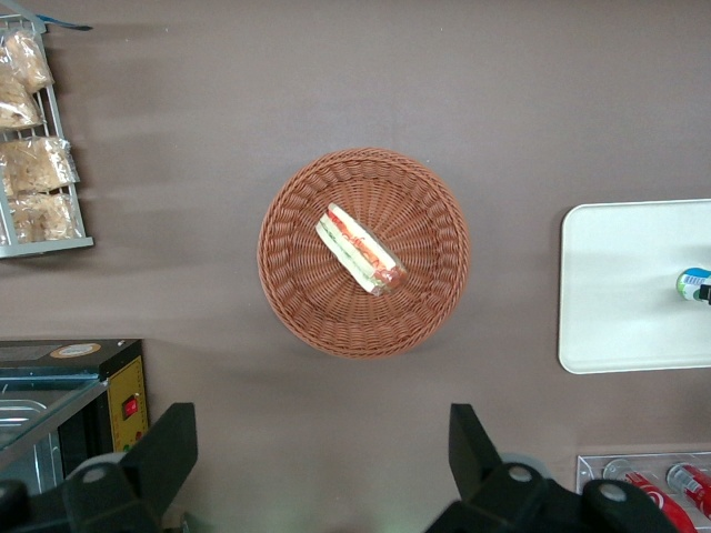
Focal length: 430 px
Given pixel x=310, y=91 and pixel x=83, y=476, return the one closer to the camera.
Pixel x=83, y=476
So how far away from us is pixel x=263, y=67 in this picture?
58.3 cm
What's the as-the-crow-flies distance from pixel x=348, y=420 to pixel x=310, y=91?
48.4 cm
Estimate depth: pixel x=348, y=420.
66.3 cm
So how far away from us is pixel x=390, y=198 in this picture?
60.0 cm
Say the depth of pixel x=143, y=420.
65.9 cm
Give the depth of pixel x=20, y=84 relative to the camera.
52.9 cm
